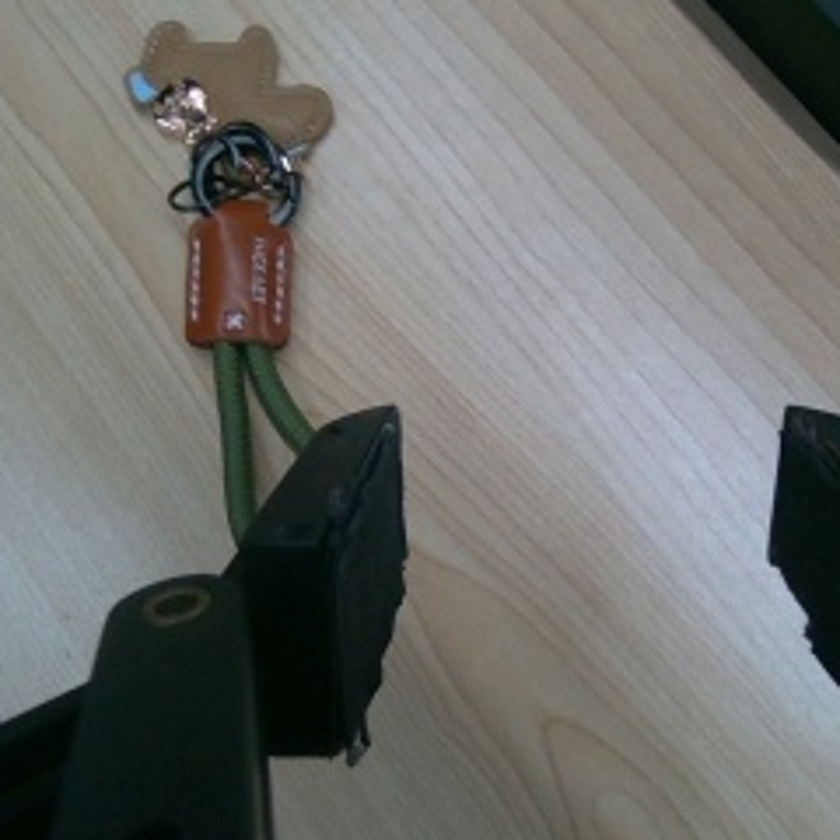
estimated width of the leather tag at (x=239, y=271) (mm) = 24
the leather tag at (x=239, y=271) camera depth (mm) = 190
